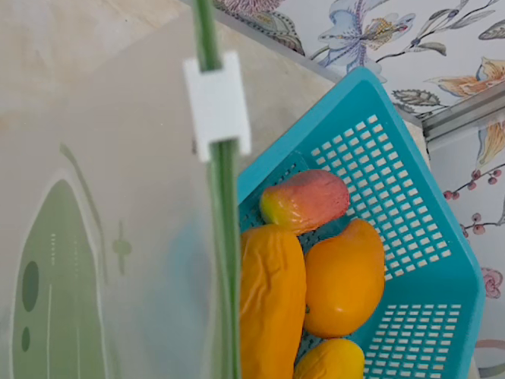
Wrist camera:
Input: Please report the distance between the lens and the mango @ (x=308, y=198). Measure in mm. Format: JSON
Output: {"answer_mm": 469}
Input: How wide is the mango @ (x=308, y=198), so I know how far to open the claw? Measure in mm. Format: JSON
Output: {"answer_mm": 50}
